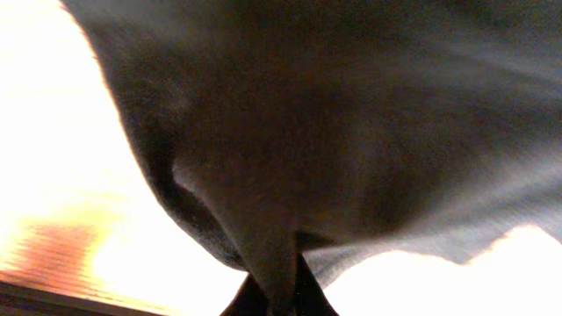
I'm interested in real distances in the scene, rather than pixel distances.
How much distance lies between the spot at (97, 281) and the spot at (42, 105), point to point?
approx. 5.6 in
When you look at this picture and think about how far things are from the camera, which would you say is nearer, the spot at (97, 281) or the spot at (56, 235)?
the spot at (56, 235)
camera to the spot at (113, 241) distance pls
approx. 6.6 in
